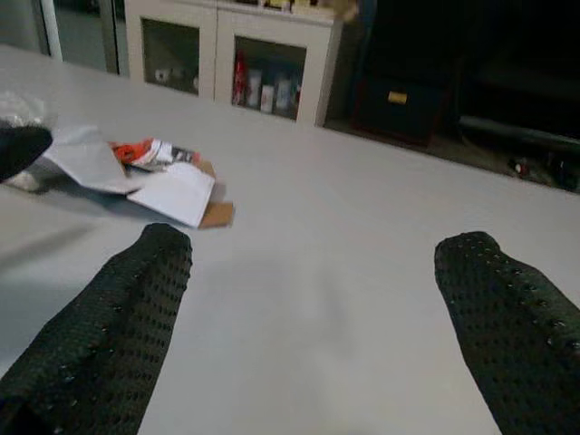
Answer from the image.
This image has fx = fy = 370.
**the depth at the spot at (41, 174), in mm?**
342 millimeters

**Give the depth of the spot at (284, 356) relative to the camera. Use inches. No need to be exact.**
9 inches

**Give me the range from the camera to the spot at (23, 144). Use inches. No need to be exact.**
8 inches

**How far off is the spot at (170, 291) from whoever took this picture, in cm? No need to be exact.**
9 centimeters

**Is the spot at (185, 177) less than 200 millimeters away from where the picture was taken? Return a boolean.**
False

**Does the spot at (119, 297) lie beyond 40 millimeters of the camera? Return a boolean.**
True

